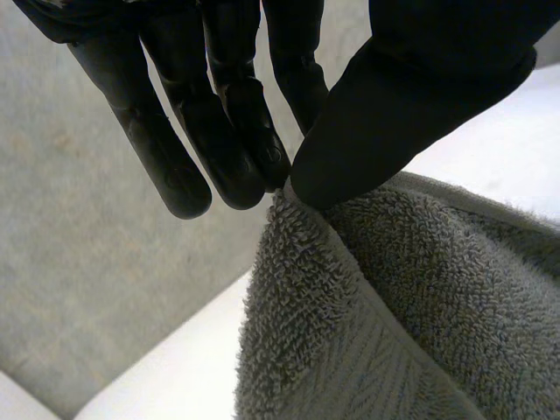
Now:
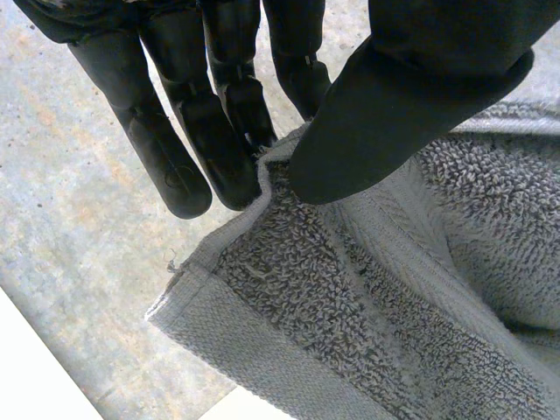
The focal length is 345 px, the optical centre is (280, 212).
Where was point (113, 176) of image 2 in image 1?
[11, 146]
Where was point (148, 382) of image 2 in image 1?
[66, 349]
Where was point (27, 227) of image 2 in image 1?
out of view
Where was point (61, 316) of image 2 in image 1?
out of view
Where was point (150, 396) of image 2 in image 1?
[70, 361]
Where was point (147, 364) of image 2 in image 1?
[64, 333]
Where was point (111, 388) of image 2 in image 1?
[26, 357]
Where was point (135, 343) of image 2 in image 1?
[50, 315]
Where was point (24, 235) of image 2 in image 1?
out of view
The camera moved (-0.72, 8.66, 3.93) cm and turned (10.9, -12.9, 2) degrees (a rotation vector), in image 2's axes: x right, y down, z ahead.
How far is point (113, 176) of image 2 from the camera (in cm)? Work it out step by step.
Match in image 1: (11, 146)
Lens distortion: small
With the camera's turn undone = (11, 146) rotated by (-10.9, 12.9, -2) degrees = (121, 224)
Parallax in y = 224 − 176 = 48 px
Pixels from centre = 224 − 212 = 12 px
Depth = (focal length × move down − pixels from centre × move ahead) ÷ parallax = (345 × 8.66 − 12 × 3.93) ÷ 48 = (2987.7 − 47.16) ÷ 48 = 2940.54 ÷ 48 = 61.3 cm
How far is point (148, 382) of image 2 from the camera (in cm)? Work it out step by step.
Match in image 1: (66, 349)
Lens distortion: small
With the camera's turn undone = (66, 349) rotated by (-10.9, 12.9, -2) degrees = (153, 418)
Parallax in y = 418 − 382 = 36 px
Pixels from centre = 418 − 212 = 206 px
Depth = (focal length × move down − pixels from centre × move ahead) ÷ parallax = (345 × 8.66 − 206 × 3.93) ÷ 36 = (2987.7 − 809.58) ÷ 36 = 2178.12 ÷ 36 = 60.5 cm
